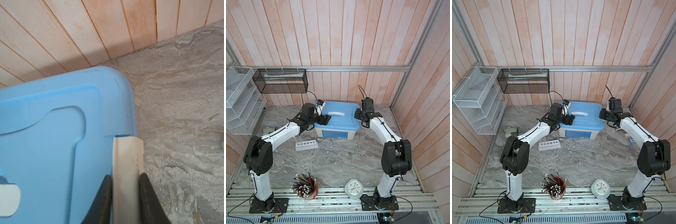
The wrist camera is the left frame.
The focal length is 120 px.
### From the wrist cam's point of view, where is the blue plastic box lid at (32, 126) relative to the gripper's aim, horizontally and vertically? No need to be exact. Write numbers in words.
ten centimetres to the left / one centimetre up

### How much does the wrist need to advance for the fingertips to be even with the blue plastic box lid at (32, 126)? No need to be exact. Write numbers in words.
six centimetres

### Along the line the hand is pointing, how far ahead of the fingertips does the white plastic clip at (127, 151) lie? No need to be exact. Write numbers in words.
one centimetre

